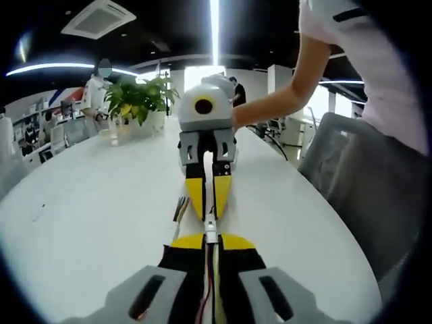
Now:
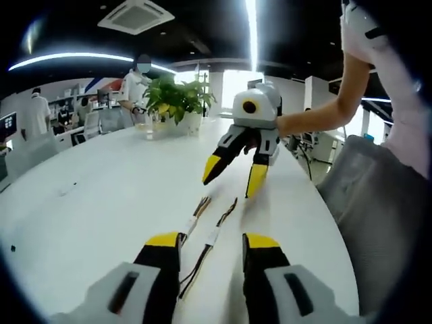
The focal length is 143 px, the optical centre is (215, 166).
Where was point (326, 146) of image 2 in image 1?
[294, 130]
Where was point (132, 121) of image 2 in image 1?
[96, 129]
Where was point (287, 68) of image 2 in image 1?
[249, 59]
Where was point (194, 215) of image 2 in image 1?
[175, 220]
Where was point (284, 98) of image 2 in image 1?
[247, 90]
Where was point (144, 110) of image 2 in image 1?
[107, 115]
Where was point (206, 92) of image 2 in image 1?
[169, 88]
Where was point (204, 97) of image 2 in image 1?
[167, 93]
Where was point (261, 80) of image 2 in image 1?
[223, 73]
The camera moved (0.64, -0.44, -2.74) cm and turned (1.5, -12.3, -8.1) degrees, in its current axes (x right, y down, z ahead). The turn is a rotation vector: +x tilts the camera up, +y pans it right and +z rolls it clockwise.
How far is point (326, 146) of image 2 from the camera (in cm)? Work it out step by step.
Match in image 1: (294, 130)
Lens distortion: too large to triangulate
Depth ~ 292.0 cm
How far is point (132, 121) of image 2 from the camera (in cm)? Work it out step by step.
Match in image 1: (96, 129)
Lens distortion: too large to triangulate
Depth ~ 117.2 cm
